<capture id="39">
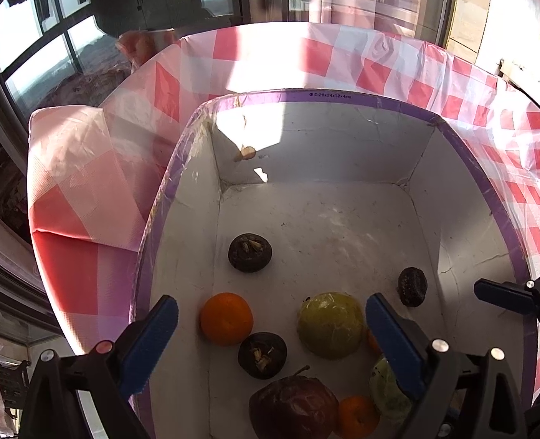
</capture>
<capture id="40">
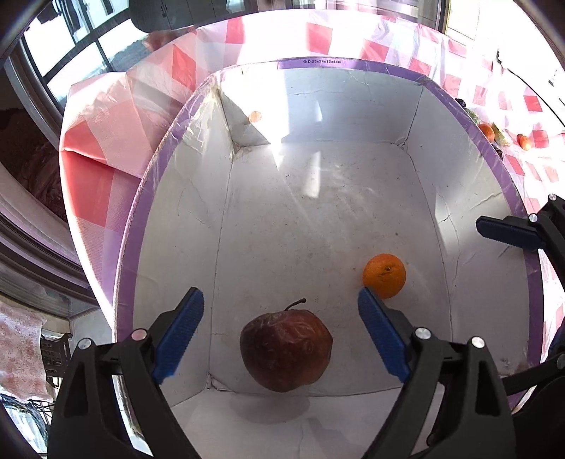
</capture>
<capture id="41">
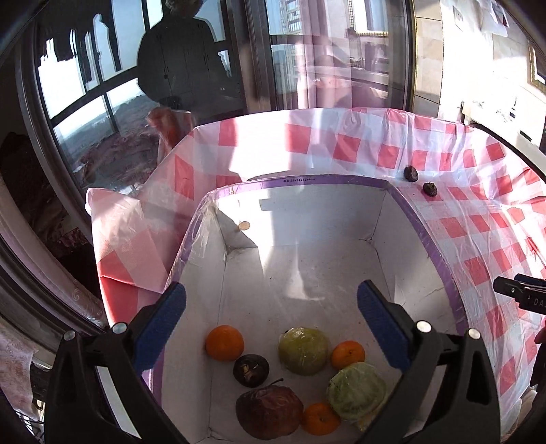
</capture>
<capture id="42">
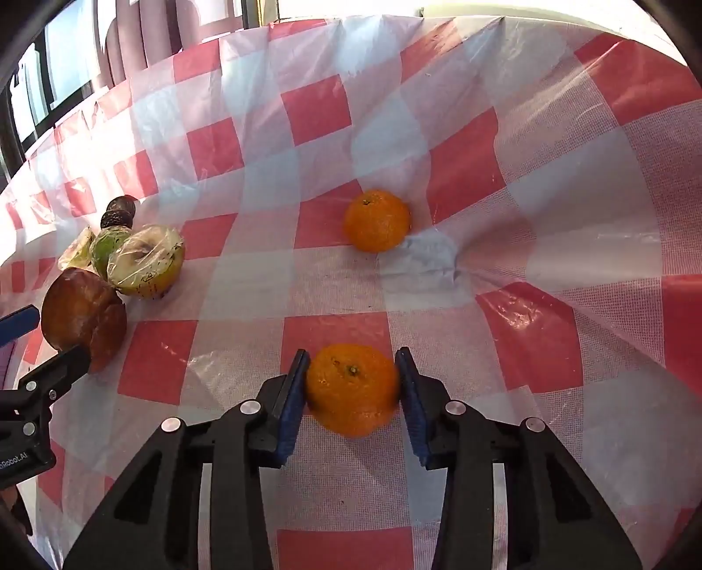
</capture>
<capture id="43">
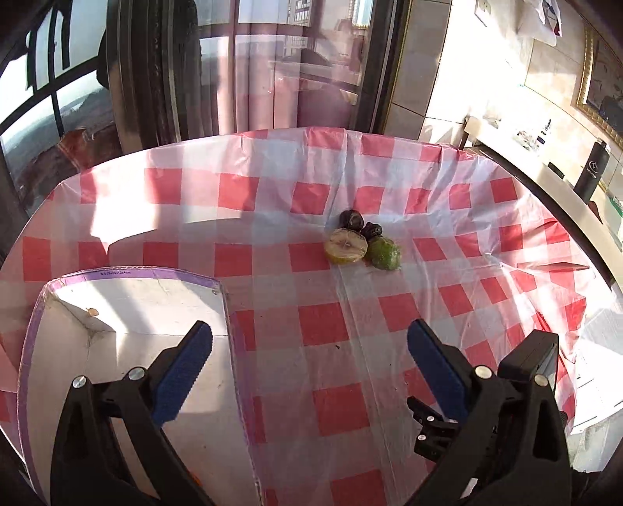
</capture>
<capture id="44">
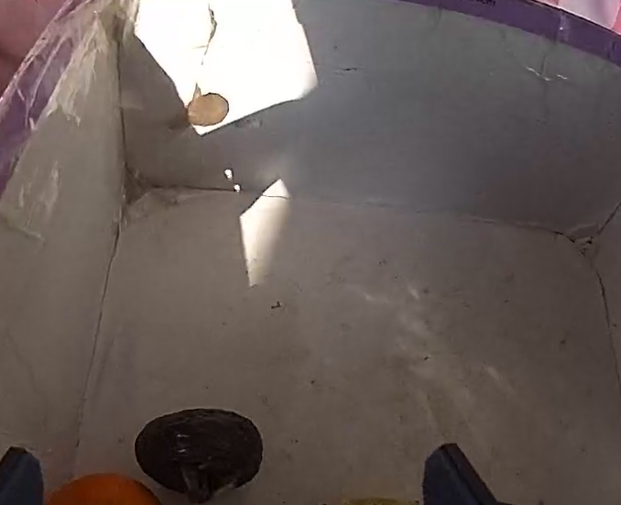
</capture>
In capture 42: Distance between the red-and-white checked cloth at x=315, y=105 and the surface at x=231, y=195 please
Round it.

0.11 m

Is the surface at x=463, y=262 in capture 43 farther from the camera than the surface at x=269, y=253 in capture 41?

Yes

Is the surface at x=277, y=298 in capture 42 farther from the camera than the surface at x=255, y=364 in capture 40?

Yes

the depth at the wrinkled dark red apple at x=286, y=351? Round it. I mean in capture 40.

0.12 m

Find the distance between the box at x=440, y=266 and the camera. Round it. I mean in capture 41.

0.15 m

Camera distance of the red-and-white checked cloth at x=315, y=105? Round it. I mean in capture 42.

0.19 m

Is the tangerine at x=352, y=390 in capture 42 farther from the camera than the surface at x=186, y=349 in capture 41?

No

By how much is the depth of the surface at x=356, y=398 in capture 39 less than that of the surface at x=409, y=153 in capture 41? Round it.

0.27 m

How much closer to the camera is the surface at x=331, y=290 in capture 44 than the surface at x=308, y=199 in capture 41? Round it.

0.04 m

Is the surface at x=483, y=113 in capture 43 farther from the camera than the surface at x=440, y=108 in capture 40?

Yes

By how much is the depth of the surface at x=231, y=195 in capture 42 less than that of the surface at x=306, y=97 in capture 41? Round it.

0.35 m

